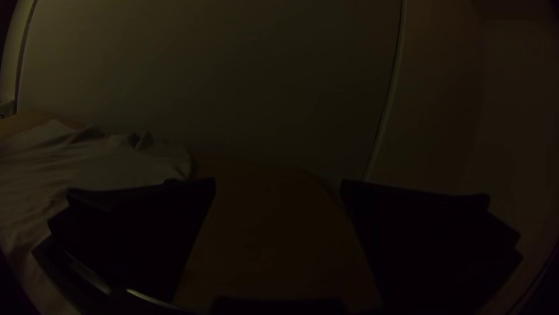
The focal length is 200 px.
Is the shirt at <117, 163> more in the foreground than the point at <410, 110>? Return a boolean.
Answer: True
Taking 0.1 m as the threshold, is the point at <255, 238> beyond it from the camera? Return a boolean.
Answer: True
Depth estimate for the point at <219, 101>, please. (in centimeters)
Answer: It's 54.6 cm away.
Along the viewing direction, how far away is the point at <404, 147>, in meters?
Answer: Close to 0.592 m.
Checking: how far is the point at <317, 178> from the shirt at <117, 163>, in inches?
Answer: The distance is about 23.8 in.
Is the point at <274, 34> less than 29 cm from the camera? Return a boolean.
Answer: False
